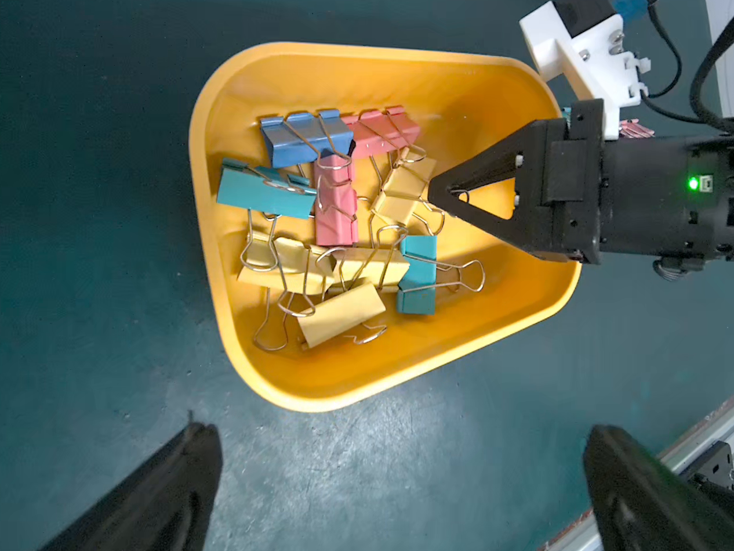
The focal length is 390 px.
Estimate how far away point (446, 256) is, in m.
0.290
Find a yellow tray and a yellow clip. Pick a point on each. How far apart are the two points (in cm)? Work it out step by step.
Yellow tray: pixel (469, 96), depth ≈ 28.2 cm
Yellow clip: pixel (349, 309), depth ≈ 22.5 cm
Difference across the image ≈ 15.4 cm
Depth difference = 28.2 − 22.5 = 5.7 cm
Straight-line distance = √(difference across the image² + depth difference²) = √(15.4² + 5.7²) = 16.4 cm
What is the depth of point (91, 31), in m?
0.194
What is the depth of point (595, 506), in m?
0.093
